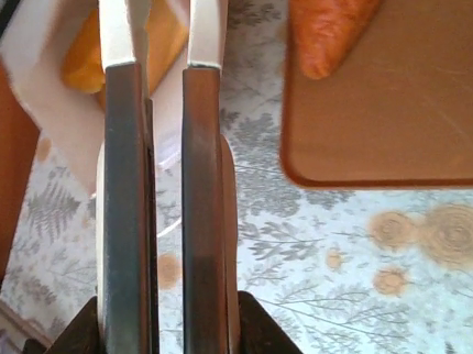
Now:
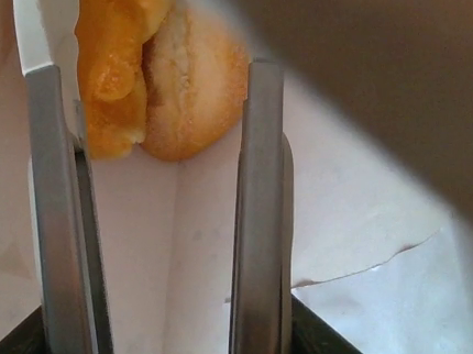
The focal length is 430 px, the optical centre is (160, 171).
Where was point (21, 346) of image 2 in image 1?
on the gripper
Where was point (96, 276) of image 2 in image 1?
on the gripper
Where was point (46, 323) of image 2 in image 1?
on the gripper
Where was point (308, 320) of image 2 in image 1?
on the gripper
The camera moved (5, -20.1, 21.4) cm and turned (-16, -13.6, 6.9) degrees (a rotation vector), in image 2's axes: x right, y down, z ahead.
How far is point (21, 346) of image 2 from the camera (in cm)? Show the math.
Same point in image 1: it moves with the camera, so can't triangulate
Depth ≈ 6.8 cm
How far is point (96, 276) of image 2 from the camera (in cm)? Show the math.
Same point in image 1: it moves with the camera, so can't triangulate
Depth ≈ 8.1 cm
